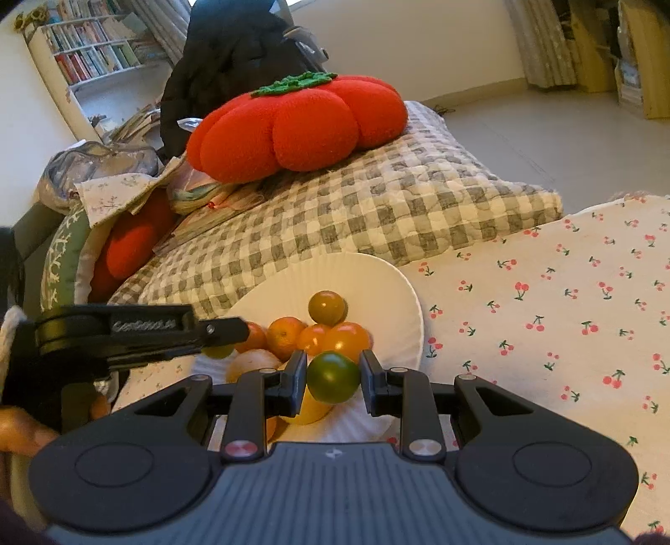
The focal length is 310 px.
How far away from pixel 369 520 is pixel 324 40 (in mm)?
2299

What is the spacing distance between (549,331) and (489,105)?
6.515 ft

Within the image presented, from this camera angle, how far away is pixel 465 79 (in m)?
1.627

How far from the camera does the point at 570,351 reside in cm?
16.5

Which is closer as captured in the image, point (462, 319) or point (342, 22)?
point (462, 319)

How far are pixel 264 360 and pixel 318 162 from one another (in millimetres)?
263

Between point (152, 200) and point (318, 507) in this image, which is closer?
point (318, 507)

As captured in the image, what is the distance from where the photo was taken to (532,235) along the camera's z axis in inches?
9.58

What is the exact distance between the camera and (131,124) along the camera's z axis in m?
1.060

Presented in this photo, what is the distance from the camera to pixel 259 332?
0.857 feet

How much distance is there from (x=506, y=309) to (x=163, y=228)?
647mm

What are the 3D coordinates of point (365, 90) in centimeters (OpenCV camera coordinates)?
(4.5, -27.0, 37.2)

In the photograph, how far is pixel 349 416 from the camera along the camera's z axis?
18.4 cm

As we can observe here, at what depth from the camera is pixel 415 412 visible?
0.236 ft

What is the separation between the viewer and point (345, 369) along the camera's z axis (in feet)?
0.428

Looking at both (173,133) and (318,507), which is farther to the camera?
(173,133)

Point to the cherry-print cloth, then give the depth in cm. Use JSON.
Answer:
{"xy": [565, 302], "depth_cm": 19.0}

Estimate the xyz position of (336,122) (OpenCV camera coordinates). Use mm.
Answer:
(4, -202, 352)
